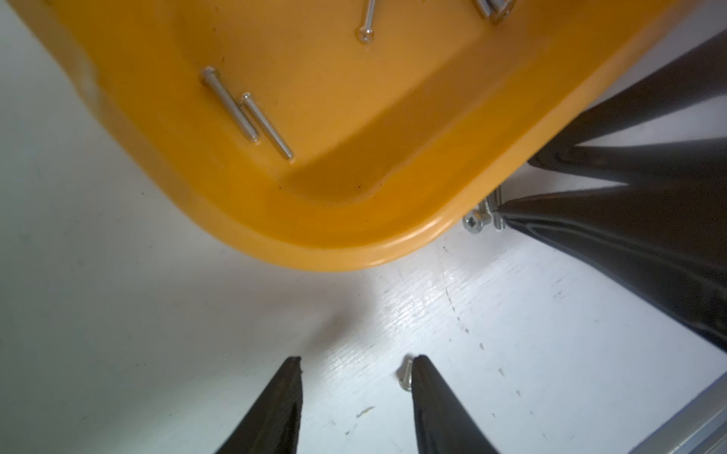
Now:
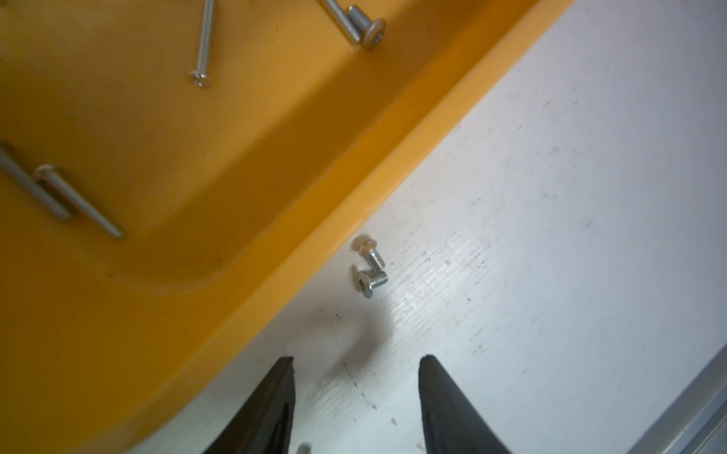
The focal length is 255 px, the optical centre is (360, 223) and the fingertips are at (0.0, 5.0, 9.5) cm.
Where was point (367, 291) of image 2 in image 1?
[475, 227]
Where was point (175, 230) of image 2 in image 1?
[330, 159]
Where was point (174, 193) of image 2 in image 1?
[334, 129]
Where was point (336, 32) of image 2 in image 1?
[471, 7]
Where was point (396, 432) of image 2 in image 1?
[483, 355]
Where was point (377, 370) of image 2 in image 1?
[472, 299]
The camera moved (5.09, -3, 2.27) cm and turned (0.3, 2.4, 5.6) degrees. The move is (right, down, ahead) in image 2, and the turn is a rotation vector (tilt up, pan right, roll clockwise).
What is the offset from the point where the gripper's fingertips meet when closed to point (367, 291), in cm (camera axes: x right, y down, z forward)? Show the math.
Same point in image 1: (475, 227)
Lens distortion: small
Corrected for the turn = (475, 227) rotated by (-0.3, -2.4, -5.6) degrees = (462, 218)
Shift in x = 462 - 367 = 95 px
Pixels from centre = 462 - 360 = 102 px
Depth = (focal length × move right - pixels from centre × move ahead) / shift = (255 × 5.09 - 102 × 2.27) / 95 = (1297.95 - 231.54) / 95 = 1066.41 / 95 = 11.2 cm
Right of the camera ≈ 0.3 cm
Down from the camera ≈ 2.8 cm
Offset = (right, down, depth) - fingertips = (0.3, 2.8, 11.2) - (0.0, 5.0, 9.5) = (0.3, -2.2, 1.7) cm
Between the fingers? no
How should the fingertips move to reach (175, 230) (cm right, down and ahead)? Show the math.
Same point in image 1: (330, 159)
Lens distortion: small
Corrected for the turn = (330, 159) rotated by (-0.3, -2.4, -5.6) degrees = (313, 164)
Shift in x = 313 - 175 = 138 px
Pixels from centre = 313 - 360 = -47 px
Depth = (focal length × move right - pixels from centre × move ahead) / shift = (255 × 5.09 - (-47) × 2.27) / 138 = (1297.95 - (-106.69)) / 138 = 1404.64 / 138 = 10.2 cm
Right of the camera = (x - centre x) × depth / focal length = (175 - 360) × 10.2 / 255 = -7.4 cm
Down from the camera = (y - centre y) × depth / focal length = (230 - 223) × 10.2 / 255 = 0.3 cm
Offset = (right, down, depth) - fingertips = (-7.4, 0.3, 10.2) - (0.0, 5.0, 9.5) = (-7.4, -4.7, 0.7) cm
Between the fingers? no
